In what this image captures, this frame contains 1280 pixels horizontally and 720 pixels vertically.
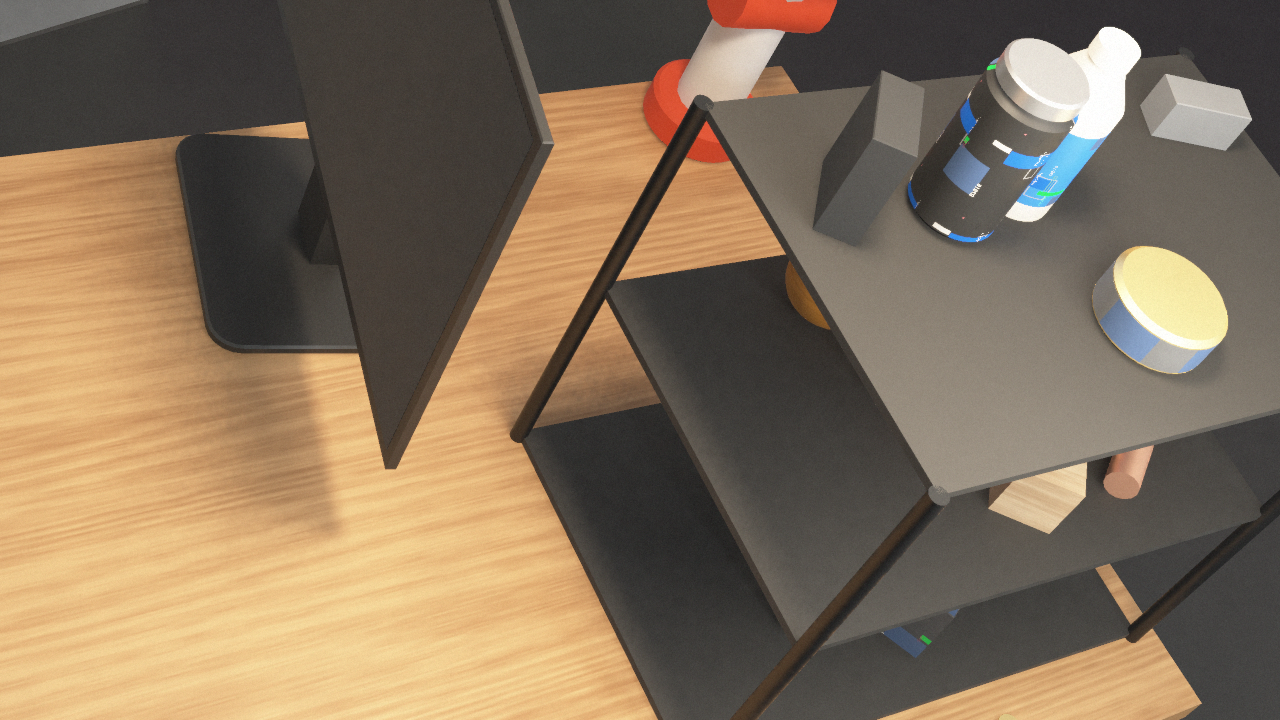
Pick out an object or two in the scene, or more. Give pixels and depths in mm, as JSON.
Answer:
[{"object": "monitor", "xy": [379, 187], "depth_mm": 1363}, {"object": "box", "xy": [869, 158], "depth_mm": 1168}]

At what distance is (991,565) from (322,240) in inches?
22.67

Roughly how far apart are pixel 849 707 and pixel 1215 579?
4.541 ft

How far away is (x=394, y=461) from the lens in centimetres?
134.9

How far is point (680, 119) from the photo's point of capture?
1.78 meters

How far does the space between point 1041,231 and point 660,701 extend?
0.44 m

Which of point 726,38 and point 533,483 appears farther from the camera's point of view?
point 726,38

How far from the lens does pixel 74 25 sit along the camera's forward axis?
2549 mm

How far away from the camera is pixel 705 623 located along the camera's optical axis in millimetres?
1482

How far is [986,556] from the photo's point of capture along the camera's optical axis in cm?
136.8

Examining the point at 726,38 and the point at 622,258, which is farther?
the point at 726,38

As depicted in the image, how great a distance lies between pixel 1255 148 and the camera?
1.46m

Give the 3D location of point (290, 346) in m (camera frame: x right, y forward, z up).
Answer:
(-0.269, 1.493, 0.010)

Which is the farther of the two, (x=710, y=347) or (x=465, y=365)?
(x=465, y=365)

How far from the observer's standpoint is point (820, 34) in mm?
3132

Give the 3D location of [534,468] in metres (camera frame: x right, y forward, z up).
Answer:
(-0.083, 1.520, -0.085)

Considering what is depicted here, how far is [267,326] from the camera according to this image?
4.906 ft

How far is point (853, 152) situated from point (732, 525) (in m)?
0.27
